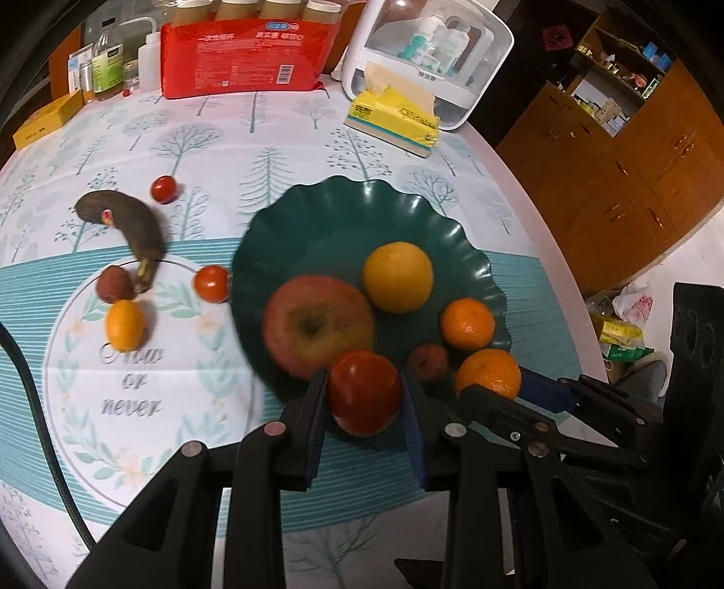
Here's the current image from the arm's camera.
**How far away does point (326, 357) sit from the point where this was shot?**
The depth is 144 mm.

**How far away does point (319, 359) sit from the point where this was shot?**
The depth is 144 mm.

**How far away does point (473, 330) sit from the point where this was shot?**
The depth is 207 mm.

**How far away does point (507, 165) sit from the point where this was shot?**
The depth is 1728 mm.

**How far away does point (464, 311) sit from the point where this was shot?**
The depth is 212 mm.

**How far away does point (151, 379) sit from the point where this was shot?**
The depth is 149 mm.

